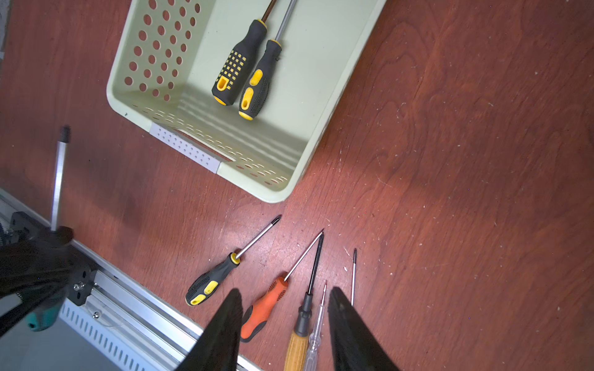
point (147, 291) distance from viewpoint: 0.31 meters
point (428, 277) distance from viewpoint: 0.21 meters
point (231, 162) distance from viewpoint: 0.19 meters
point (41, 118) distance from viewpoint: 0.36 meters
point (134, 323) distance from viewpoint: 0.32 meters
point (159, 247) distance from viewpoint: 0.30 meters
